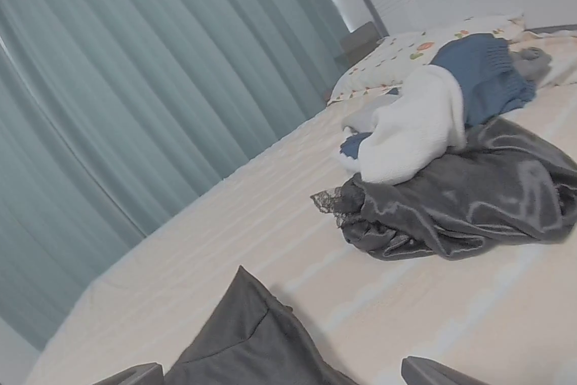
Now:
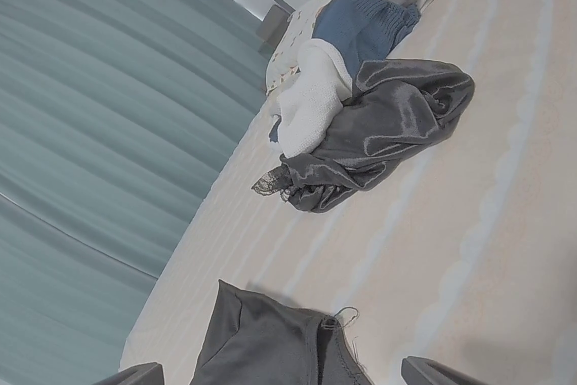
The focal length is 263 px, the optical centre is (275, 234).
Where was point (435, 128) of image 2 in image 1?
[556, 227]
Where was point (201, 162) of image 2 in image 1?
[234, 141]
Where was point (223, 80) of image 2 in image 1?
[289, 72]
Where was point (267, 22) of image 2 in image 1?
[355, 35]
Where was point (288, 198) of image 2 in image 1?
[343, 224]
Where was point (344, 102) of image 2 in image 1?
[450, 149]
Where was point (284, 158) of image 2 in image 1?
[359, 179]
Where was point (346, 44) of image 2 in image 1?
[467, 88]
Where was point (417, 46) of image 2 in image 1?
[529, 125]
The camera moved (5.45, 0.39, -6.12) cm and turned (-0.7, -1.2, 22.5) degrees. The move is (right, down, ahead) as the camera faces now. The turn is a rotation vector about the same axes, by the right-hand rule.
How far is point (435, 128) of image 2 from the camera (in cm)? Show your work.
Match in image 1: (556, 227)
Lens distortion: too large to triangulate
Depth by eye ≈ 19.1 cm
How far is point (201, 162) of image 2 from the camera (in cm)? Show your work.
Match in image 1: (234, 141)
Lens distortion: small
Without the rotation = (234, 141) rotated by (0.7, 1.2, -22.5) degrees = (206, 160)
Disparity in x = 206 - 201 = 5 px, too small to triangulate
Depth by eye ≈ 148.3 cm
